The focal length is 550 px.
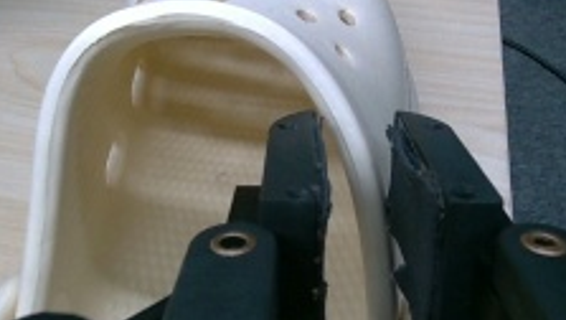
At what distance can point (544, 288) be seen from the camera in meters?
0.062

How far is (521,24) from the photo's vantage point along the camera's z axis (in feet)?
3.456

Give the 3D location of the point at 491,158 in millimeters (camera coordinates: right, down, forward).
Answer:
(79, -1, 205)

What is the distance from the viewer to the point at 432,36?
0.245 metres

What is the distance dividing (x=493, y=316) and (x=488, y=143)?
14.7 cm

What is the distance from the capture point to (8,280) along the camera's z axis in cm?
18.5

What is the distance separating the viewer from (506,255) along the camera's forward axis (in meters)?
0.068

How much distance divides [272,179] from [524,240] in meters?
0.035

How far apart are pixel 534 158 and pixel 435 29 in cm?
72.0

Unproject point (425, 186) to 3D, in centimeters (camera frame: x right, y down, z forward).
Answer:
(2.1, 0.4, 8.1)

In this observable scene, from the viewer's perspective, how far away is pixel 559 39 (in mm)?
1026

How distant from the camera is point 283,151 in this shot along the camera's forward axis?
3.54 inches

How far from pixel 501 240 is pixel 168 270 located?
0.126 m

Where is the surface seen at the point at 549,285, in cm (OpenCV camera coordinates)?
(3.0, 1.4, 6.2)

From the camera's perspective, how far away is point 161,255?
0.582 ft

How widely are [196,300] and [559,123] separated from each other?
0.986 meters

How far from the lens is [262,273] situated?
0.220 ft
